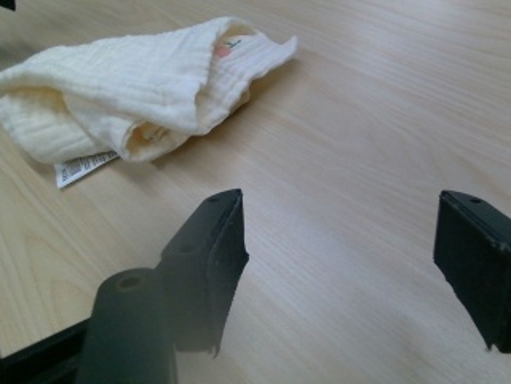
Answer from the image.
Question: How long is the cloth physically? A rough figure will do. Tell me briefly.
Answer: I'd guess 7 inches.

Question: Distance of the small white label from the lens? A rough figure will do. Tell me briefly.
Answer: Looks like 9 inches.

